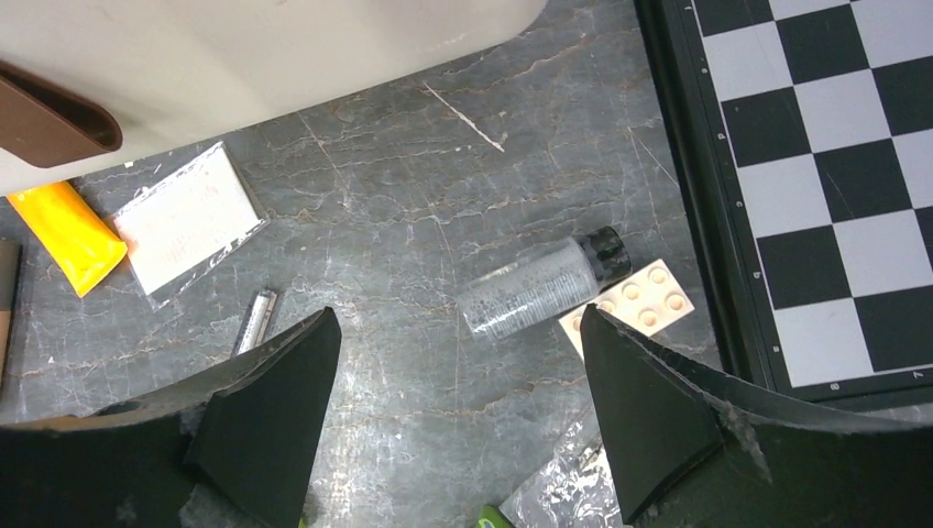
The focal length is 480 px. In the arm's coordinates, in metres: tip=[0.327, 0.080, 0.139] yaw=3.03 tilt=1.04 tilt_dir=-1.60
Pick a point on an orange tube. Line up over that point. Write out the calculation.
Orange tube: at (86, 248)
Spot straight below the gripper: (485, 325)
Error right in the image ≈ -0.260 m
Error up in the image ≈ 0.049 m
Image right, in the arm's axes = (cos(yaw), sin(yaw)) = (cos(3.03), sin(3.03)) = (-0.994, 0.111)
Image up, in the arm's axes = (-sin(yaw), cos(yaw)) = (-0.111, -0.994)
Move = error right * image right + error up * image up = -0.260 * (-0.994, 0.111) + 0.049 * (-0.111, -0.994) = (0.253, -0.078) m
Target = tip + move = (0.327, 0.080) + (0.253, -0.078) = (0.580, 0.002) m
Length of the move = sqrt(0.253^2 + (-0.078)^2) = 0.265 m
Lined up before moving (within 0.02 m)? 0.265 >= 0.02, so no
